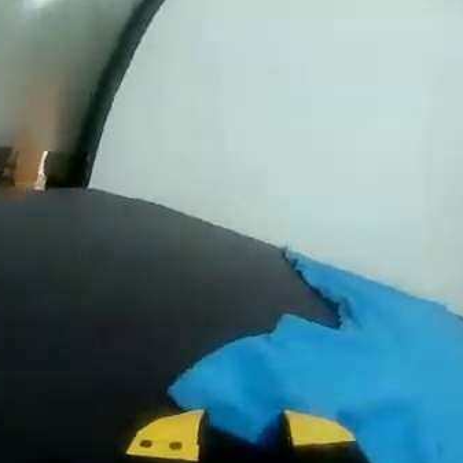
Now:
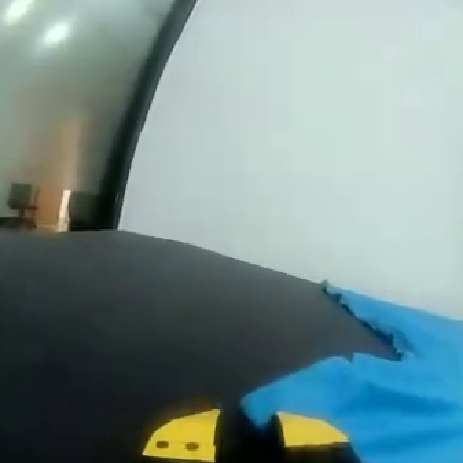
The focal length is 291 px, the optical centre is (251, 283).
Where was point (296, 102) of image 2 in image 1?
[273, 70]
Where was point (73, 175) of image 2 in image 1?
[51, 135]
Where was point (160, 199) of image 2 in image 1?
[131, 160]
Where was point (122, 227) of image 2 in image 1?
[93, 185]
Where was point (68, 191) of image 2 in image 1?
[45, 152]
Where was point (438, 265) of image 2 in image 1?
[405, 241]
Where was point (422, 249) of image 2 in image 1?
[389, 223]
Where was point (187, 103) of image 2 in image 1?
[165, 67]
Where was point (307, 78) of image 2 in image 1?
[287, 48]
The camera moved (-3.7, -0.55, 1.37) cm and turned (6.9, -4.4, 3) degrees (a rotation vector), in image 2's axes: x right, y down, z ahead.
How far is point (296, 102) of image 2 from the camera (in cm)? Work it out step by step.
In image 1: (273, 70)
Lens distortion: too large to triangulate
Estimated depth ≈ 61.6 cm
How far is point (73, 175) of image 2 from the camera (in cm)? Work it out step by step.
In image 1: (51, 135)
Lens distortion: too large to triangulate
Estimated depth ≈ 54.5 cm
